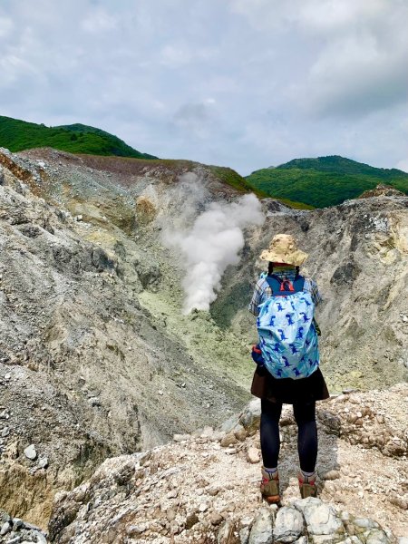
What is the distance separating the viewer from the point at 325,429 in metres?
6.43

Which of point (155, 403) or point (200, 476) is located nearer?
point (200, 476)

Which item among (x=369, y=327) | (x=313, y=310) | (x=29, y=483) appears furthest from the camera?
(x=369, y=327)

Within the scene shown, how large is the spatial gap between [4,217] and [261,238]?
57.0 feet

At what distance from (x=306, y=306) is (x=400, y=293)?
1753cm

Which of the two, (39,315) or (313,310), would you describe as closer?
(313,310)

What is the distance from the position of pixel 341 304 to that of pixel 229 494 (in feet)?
61.6

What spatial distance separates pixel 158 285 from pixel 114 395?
1612 cm

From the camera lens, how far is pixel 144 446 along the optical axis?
11664mm

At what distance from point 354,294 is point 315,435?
61.0ft

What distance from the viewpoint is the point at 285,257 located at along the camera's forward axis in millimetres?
4688

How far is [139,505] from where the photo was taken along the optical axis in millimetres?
5270

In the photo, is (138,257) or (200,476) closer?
(200,476)

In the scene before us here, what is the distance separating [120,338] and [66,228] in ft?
32.9

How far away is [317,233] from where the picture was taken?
26.8 m

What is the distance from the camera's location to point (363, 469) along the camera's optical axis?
5.45 meters

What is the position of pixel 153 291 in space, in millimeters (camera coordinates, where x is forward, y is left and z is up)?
(27891, 3471, -1344)

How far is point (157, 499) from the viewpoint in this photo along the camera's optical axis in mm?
5258

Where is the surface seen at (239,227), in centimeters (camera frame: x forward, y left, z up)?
(3061, -271, 340)

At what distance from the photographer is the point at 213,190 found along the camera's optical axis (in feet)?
114

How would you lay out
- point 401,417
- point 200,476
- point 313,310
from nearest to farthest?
point 313,310 → point 200,476 → point 401,417

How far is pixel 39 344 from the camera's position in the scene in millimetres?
12352

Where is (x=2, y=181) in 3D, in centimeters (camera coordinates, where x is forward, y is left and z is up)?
(2177, 1086, 486)
